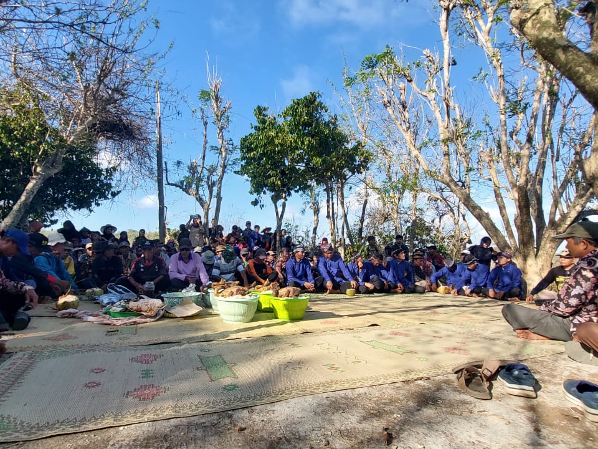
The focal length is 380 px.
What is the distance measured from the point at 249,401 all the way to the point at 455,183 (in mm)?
6952

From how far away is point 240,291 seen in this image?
14.7ft

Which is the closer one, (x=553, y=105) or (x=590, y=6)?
(x=590, y=6)

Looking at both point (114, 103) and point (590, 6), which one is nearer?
point (590, 6)

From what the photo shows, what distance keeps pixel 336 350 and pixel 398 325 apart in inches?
52.1

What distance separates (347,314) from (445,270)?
5.47 metres

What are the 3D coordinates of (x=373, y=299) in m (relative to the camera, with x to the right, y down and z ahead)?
(1.40, 1.42, 7.25)

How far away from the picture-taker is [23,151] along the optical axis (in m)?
8.42

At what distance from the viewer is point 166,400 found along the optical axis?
1991mm

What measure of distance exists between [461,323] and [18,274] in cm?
556

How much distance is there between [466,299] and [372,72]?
5614 millimetres

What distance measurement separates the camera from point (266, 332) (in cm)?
373

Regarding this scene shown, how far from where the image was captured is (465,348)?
3208 mm

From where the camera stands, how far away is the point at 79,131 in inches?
316

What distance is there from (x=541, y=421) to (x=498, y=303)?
542 centimetres

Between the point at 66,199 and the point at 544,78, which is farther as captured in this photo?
the point at 66,199

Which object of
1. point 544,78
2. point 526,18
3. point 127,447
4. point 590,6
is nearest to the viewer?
point 127,447

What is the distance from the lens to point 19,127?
824 centimetres

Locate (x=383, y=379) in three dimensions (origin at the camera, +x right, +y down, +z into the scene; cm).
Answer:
(53, 98, 241)

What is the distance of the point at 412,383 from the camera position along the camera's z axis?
239cm

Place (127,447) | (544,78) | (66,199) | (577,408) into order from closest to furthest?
(127,447) < (577,408) < (544,78) < (66,199)

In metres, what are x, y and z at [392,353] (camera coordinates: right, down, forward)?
(0.73, 1.02, 3.03)

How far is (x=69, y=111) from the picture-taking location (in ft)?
27.0
